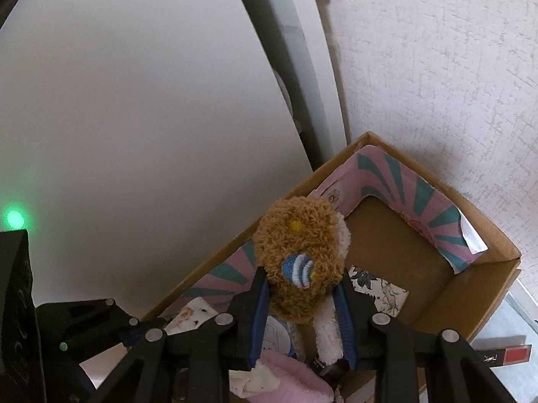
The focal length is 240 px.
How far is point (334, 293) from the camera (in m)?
0.11
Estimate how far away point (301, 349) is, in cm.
20.9
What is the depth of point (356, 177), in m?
0.21
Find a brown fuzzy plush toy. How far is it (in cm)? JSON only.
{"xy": [301, 239], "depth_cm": 11.0}
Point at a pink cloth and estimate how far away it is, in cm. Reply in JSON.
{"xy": [301, 396], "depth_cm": 16.0}
